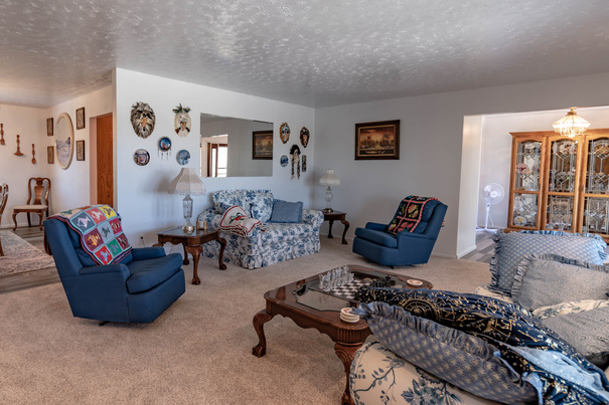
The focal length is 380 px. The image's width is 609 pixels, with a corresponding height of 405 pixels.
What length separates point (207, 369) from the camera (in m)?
2.34

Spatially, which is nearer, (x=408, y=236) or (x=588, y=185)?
(x=408, y=236)

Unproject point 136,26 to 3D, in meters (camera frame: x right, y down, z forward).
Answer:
(-1.41, -1.46, 2.90)

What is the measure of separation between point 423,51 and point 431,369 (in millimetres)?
3348

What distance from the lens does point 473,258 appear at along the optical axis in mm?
5883

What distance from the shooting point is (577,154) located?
7.40 metres

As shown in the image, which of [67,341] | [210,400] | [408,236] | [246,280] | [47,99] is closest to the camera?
[210,400]

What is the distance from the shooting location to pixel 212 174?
556cm

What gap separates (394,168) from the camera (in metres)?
6.42

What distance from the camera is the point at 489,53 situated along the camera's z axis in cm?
394

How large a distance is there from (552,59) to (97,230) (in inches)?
187

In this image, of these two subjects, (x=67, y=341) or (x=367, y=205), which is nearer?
(x=67, y=341)

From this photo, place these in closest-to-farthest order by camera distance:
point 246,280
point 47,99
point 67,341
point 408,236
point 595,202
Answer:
point 67,341 < point 246,280 < point 408,236 < point 47,99 < point 595,202

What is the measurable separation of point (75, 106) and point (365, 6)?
17.4 feet

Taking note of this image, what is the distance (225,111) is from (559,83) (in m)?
4.33

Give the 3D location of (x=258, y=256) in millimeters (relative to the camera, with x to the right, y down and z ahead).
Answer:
(-630, 673, 4706)

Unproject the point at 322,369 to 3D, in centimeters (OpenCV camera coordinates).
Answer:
(9, 106, 248)

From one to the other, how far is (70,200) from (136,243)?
266 centimetres

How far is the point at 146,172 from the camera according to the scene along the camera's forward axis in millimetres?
4619

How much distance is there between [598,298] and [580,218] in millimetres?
6047

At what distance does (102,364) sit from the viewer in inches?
90.8

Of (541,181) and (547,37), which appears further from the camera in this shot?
(541,181)

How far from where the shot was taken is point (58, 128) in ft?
21.2
